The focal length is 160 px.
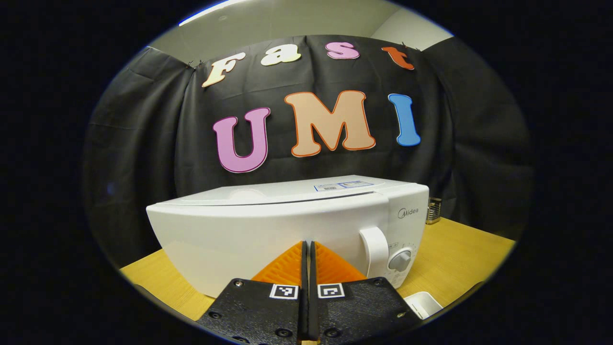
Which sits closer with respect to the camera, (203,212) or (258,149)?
(203,212)

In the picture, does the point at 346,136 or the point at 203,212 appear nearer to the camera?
the point at 203,212

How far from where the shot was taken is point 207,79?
65.5 centimetres

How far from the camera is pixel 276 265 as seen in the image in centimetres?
10.0

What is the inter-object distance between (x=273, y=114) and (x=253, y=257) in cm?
61.8

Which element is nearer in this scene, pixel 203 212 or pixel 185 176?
pixel 203 212

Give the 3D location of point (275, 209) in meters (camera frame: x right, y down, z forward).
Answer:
(-0.032, 0.041, 0.151)

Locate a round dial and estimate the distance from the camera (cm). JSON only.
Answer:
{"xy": [400, 259], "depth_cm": 14.9}

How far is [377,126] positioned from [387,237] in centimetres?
57.9

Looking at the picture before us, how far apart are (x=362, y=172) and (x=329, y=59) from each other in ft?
2.25

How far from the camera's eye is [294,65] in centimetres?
59.6

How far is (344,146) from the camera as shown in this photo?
59.6cm

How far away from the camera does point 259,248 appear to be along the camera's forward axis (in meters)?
0.15

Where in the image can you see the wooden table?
(460, 254)

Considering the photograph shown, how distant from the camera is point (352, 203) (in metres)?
0.15

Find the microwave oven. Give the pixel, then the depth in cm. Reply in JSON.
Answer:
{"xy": [288, 230], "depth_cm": 14.5}

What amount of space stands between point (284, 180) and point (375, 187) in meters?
0.47

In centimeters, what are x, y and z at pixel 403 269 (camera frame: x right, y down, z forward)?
(13.5, 15.0, 14.0)

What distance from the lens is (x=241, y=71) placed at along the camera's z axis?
24.69 inches

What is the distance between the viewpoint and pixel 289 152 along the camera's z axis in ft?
2.01
